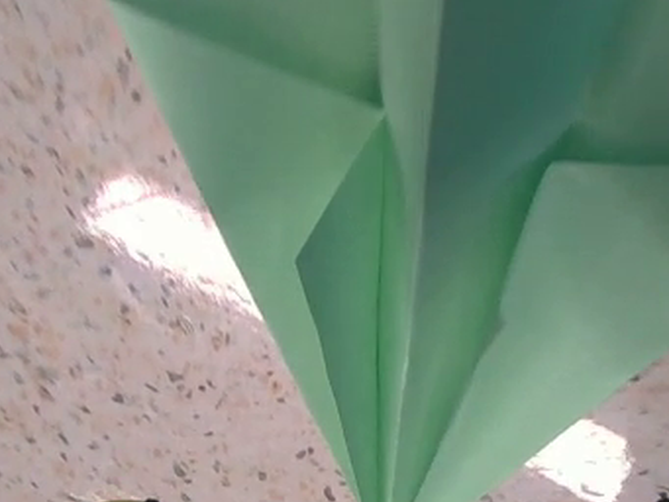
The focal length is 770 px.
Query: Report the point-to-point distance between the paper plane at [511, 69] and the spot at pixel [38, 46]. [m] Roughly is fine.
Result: 0.11 m
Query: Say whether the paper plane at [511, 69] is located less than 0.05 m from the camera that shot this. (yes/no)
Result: no
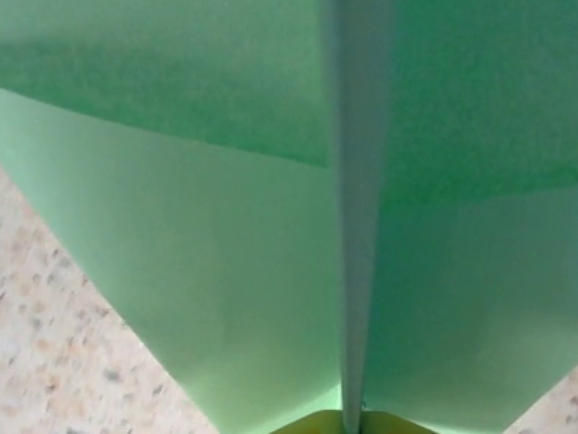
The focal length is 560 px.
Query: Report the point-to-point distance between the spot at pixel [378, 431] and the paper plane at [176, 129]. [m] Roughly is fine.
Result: 0.06 m
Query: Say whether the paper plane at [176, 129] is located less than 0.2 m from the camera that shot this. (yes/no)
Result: yes
